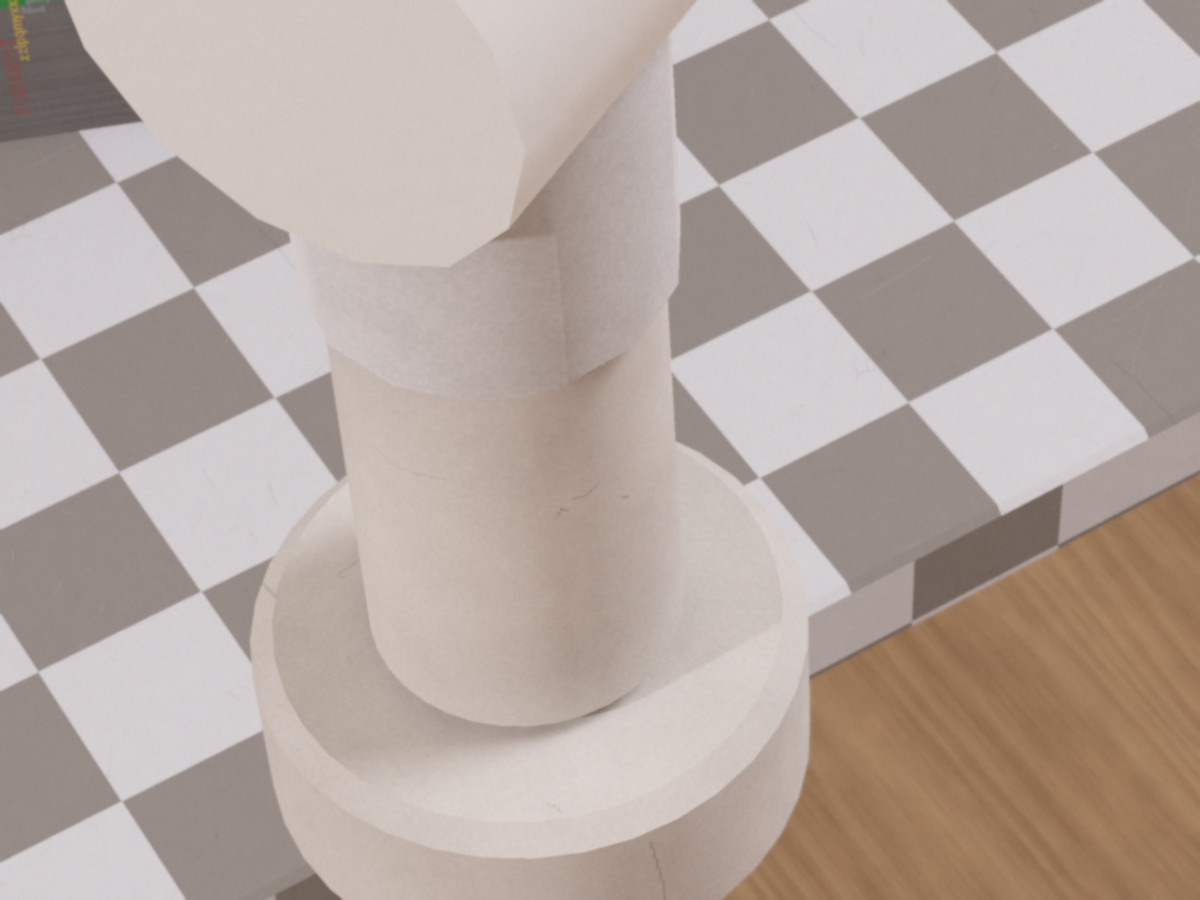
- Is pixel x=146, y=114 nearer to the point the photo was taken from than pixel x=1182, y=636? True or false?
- true
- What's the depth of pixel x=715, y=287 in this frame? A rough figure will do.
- 97 cm
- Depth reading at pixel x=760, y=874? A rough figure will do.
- 196 cm
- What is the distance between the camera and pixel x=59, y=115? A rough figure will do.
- 100 cm
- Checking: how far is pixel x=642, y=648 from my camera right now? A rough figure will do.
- 58 cm
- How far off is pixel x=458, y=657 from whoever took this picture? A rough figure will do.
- 57 cm
